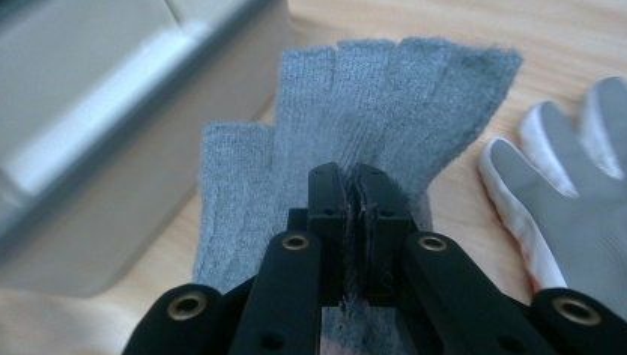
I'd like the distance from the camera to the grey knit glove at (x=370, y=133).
0.132 metres
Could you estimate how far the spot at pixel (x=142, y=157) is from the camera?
0.179 metres
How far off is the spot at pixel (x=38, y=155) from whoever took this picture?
0.281 metres
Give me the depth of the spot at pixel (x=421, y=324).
0.064 metres
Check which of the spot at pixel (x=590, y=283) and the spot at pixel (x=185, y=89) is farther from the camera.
the spot at pixel (x=185, y=89)
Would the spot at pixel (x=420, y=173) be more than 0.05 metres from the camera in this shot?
yep
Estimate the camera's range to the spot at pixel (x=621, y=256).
0.141 metres
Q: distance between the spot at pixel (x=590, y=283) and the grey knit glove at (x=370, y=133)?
0.117 metres
